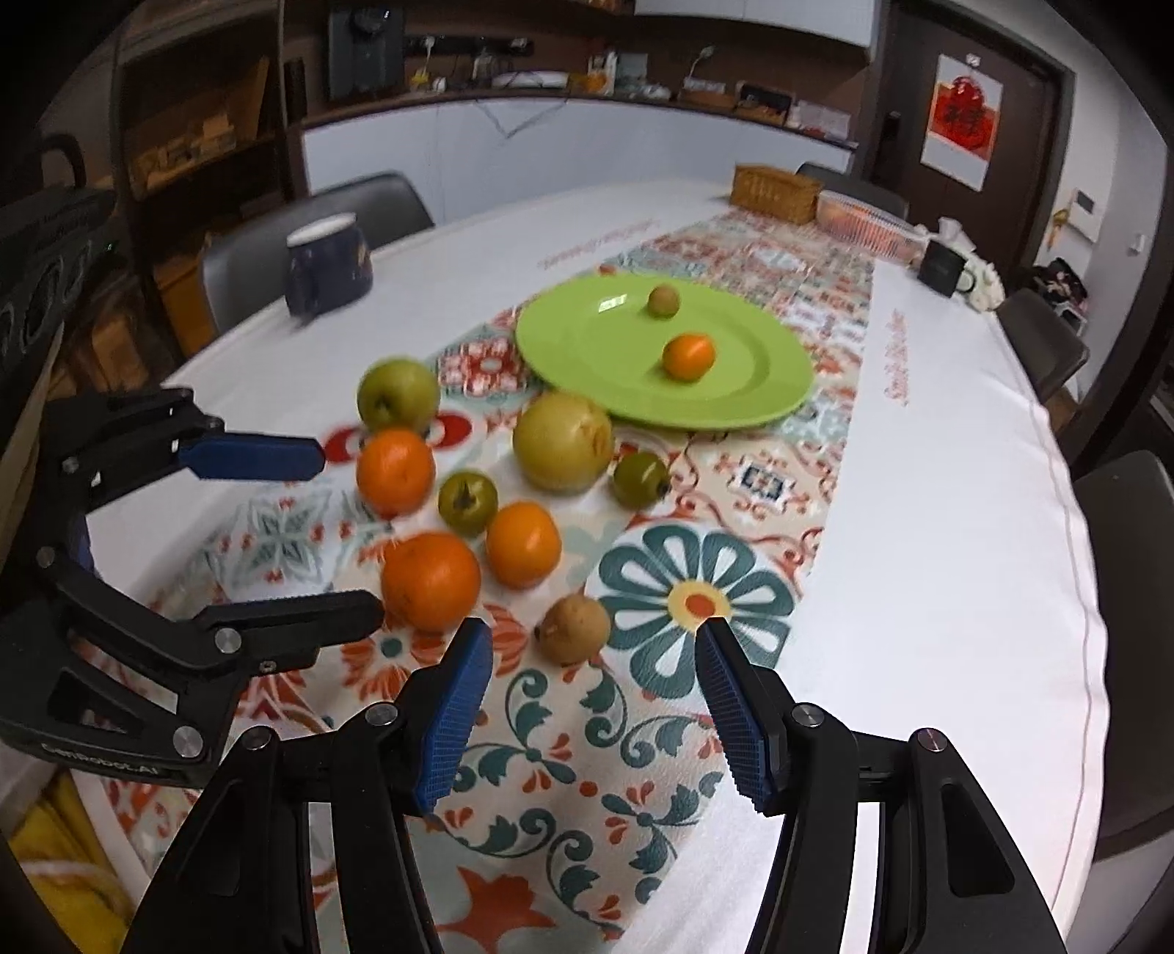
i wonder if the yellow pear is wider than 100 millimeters no
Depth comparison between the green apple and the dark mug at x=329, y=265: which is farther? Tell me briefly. The dark mug is further away.
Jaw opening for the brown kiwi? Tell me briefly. My estimate is 25 millimeters.
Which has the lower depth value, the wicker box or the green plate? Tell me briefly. The green plate is in front.
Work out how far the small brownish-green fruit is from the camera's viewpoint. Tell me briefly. It's roughly 337 millimeters from the lens.
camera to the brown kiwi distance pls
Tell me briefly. About 161 millimeters.
